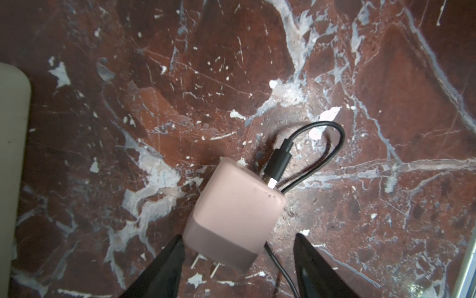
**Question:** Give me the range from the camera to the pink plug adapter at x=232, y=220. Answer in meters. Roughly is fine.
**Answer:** 0.09 m from the camera.

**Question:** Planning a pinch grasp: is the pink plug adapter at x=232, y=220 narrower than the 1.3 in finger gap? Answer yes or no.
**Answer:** no

